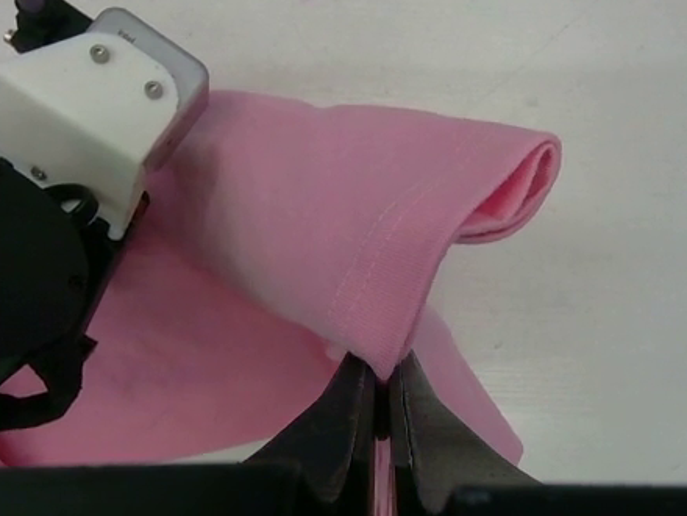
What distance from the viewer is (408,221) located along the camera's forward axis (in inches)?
5.61

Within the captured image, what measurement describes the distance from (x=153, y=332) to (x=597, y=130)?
0.970 feet

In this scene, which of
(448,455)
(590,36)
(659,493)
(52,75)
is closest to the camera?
(659,493)

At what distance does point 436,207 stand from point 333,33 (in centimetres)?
25.9

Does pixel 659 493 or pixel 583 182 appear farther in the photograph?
pixel 583 182

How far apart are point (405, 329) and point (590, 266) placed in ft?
0.93

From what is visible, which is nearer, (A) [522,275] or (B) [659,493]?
(B) [659,493]

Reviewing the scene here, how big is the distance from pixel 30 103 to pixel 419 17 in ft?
0.82

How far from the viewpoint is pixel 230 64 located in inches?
14.63

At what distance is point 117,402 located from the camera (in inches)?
14.86

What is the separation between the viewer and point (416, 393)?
112mm

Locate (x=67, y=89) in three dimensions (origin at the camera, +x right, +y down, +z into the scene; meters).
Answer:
(-0.080, -0.049, 0.186)

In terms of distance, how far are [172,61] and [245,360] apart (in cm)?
20.9

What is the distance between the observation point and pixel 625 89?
1.209 feet

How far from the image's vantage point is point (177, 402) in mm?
378

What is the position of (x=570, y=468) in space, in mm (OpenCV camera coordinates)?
(146, 135, 379)

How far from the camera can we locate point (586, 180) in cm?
37.1

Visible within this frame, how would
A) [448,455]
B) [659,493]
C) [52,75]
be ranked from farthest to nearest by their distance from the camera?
1. [52,75]
2. [448,455]
3. [659,493]

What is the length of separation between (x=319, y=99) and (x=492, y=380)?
0.663 feet

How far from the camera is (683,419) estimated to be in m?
0.38

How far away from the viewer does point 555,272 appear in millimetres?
374

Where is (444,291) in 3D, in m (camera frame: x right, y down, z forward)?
(0.062, 0.021, 0.376)

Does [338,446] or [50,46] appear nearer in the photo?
[338,446]
